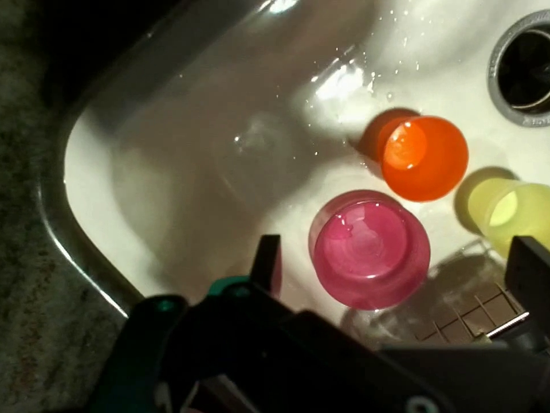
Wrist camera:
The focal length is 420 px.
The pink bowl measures 130 millimetres across.
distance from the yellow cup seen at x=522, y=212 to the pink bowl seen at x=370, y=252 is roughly 162 millimetres
